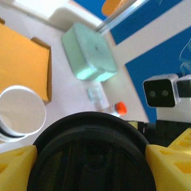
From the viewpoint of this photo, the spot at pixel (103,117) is 10 centimeters away.
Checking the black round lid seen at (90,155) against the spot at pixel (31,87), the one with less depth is the black round lid seen at (90,155).
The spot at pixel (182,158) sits 7 centimeters from the camera.
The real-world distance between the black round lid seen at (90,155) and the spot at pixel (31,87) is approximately 37 centimeters.
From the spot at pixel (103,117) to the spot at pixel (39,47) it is 45 centimeters.
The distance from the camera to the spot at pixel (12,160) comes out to 7 centimeters.
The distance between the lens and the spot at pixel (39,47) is 48 centimeters.
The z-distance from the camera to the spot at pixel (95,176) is 8 centimeters.
